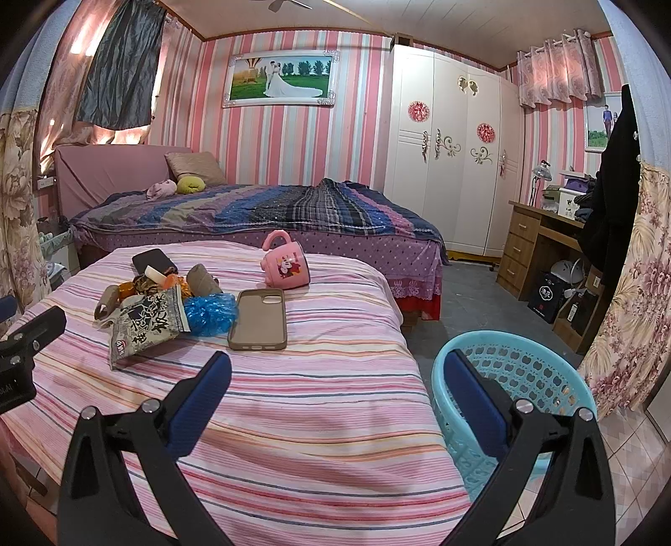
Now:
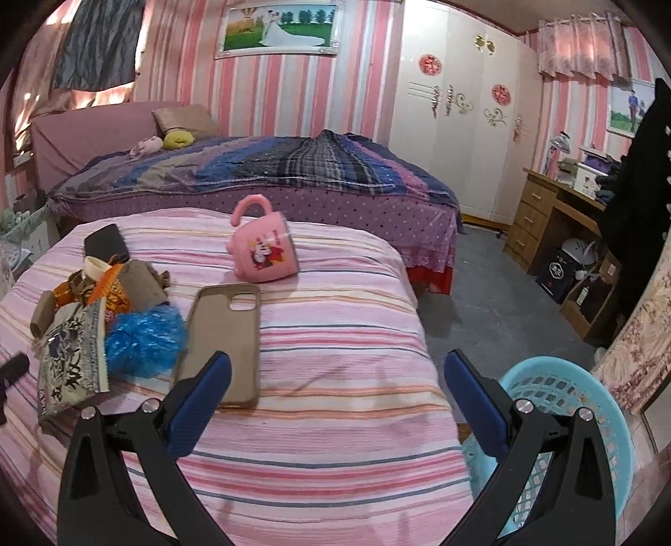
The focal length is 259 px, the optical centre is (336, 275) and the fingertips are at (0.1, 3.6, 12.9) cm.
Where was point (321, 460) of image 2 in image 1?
[328, 373]
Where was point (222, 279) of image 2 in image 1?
[255, 287]
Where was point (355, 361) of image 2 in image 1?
[347, 326]
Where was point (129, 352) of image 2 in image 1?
[197, 319]
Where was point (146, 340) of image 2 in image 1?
[212, 309]
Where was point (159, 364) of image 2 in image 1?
[219, 327]
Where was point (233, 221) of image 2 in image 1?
[265, 247]
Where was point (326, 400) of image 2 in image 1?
[329, 345]
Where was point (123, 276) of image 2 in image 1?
[190, 274]
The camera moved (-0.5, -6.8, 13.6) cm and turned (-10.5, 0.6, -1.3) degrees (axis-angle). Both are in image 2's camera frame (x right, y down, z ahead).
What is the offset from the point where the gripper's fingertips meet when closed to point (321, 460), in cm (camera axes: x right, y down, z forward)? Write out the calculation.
In image 1: (328, 373)
Lens distortion: too large to triangulate
Depth: about 14.1 cm
Right of the camera: about -1.0 cm
Down from the camera: about 12.3 cm
Offset = (right, down, depth) - fingertips = (-1.0, 12.3, 14.1) - (0.1, 3.6, 12.9) = (-1.1, 8.7, 1.2) cm
Would the fingertips close on that exact spot? no
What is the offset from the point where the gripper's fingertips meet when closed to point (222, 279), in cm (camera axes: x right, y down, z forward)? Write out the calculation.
In image 1: (255, 287)
Lens distortion: small
Corrected for the turn = (255, 287) rotated by (10.5, -0.6, 1.3) degrees = (252, 237)
Shift in y = 237 - 279 = -42 px
Pixels from centre = 237 - 275 = -38 px
Depth = (focal length * move down - pixels from centre * move ahead) / shift = (259 * (-6.8) - (-38) * 13.6) / (-42) = (-1761.2 - (-516.8)) / (-42) = -1244.4 / (-42) = 29.6 cm
Right of the camera: about -13.9 cm
Down from the camera: about 0.5 cm
Offset = (right, down, depth) - fingertips = (-13.9, 0.5, 29.6) - (0.1, 3.6, 12.9) = (-14.0, -3.1, 16.7) cm
Would the fingertips close on that exact spot? no
